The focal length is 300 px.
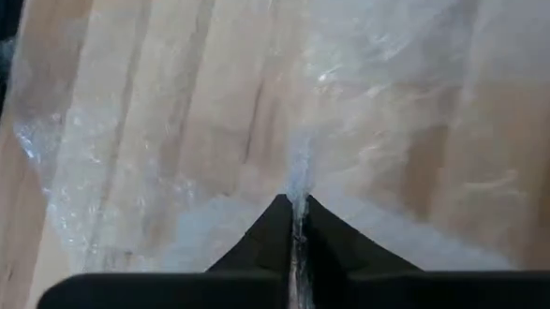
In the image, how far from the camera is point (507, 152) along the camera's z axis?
0.206 metres

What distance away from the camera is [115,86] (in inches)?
8.15

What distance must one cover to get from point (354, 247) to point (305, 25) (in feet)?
0.573

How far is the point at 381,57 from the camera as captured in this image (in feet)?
0.676

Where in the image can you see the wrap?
(295, 190)

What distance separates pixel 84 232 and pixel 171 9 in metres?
0.166

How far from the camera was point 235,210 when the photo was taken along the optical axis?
20.5 cm

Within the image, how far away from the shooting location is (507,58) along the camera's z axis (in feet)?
0.673

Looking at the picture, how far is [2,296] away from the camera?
0.206 m

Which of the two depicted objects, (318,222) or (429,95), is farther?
(429,95)

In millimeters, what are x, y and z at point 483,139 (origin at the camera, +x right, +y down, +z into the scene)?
(141, -10, 206)

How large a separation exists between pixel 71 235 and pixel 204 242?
94 mm

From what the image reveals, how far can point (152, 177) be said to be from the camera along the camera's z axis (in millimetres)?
206

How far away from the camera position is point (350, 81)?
0.206 meters

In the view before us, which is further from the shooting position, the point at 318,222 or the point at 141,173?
the point at 141,173

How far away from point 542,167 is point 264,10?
213 millimetres

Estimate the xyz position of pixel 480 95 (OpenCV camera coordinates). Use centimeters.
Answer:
(13.8, -3.9, 20.6)
